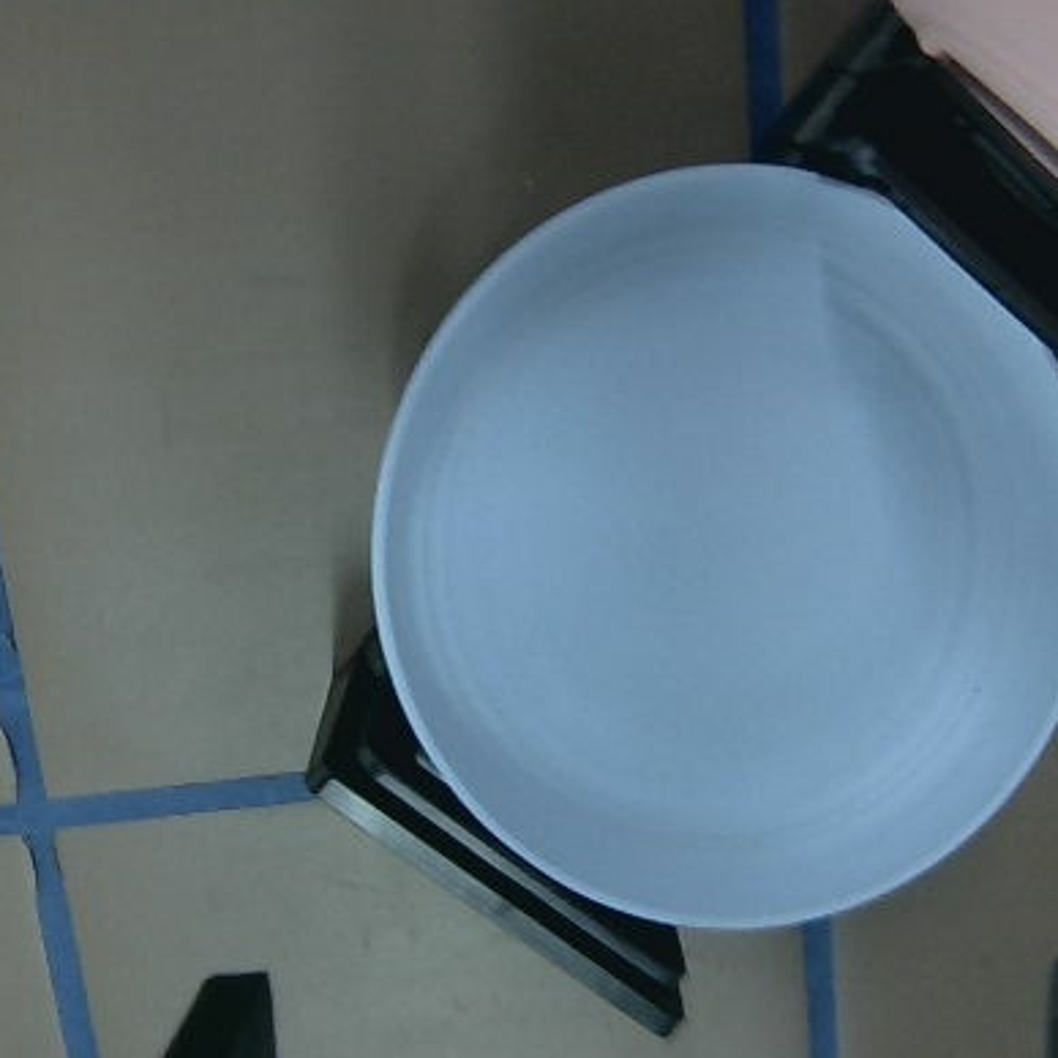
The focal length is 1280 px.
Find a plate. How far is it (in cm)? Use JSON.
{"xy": [737, 554], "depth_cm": 37.4}
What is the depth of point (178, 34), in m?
0.35
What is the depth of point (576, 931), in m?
0.35
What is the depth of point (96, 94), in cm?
34.9
